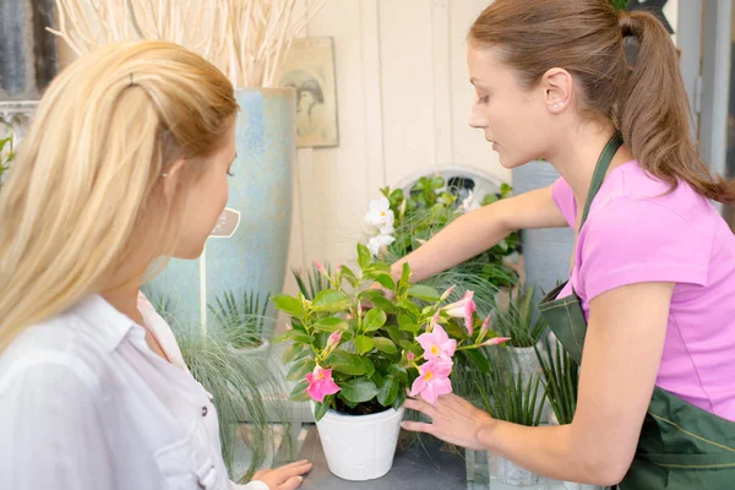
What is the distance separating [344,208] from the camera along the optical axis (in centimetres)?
264

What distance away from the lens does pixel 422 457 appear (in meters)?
1.47

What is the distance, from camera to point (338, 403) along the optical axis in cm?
139

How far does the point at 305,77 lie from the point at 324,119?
0.49ft

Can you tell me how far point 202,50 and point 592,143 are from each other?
3.91ft

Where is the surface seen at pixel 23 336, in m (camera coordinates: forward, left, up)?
(0.75, 0.34, -0.09)

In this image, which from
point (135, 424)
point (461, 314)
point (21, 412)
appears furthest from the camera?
point (461, 314)

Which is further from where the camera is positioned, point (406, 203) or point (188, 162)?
point (406, 203)

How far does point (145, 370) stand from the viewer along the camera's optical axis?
2.79 feet

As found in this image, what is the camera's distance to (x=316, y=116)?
255 centimetres

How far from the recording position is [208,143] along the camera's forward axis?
34.1 inches

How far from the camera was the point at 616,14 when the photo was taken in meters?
1.25

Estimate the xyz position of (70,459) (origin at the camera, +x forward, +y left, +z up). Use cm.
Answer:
(71, 28, -20)

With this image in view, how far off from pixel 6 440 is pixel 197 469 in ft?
0.80

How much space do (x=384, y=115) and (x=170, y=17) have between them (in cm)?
87

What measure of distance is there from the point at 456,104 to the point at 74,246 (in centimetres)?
192

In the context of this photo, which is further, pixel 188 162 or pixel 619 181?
pixel 619 181

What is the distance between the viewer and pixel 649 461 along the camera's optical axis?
1.24m

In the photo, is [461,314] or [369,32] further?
[369,32]

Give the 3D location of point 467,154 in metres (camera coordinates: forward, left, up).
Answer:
(2.55, -0.34, 0.30)

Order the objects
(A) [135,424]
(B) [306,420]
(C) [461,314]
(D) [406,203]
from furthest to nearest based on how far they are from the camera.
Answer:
(D) [406,203] → (B) [306,420] → (C) [461,314] → (A) [135,424]

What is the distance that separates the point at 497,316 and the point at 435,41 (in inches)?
43.8

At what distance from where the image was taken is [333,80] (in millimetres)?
2521
